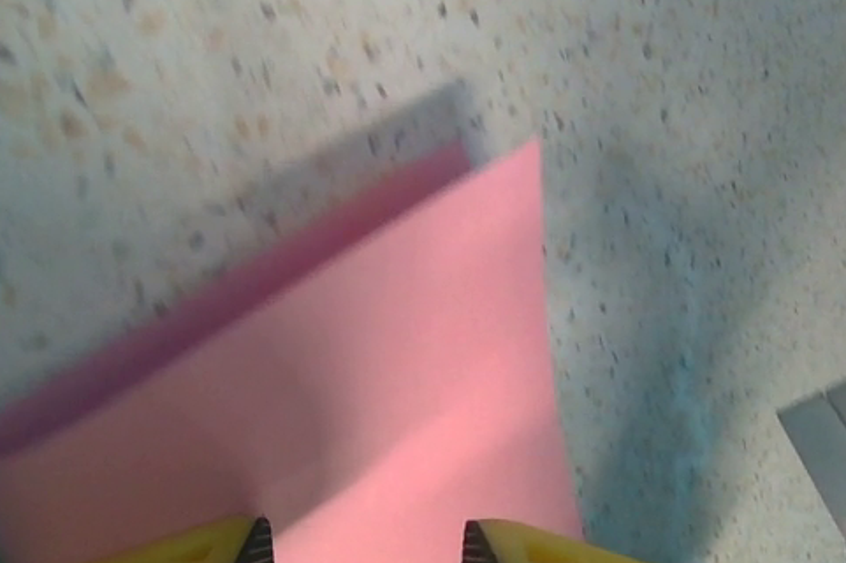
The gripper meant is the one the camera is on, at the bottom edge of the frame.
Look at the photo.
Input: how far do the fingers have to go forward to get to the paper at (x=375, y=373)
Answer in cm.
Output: 2.7 cm or so.
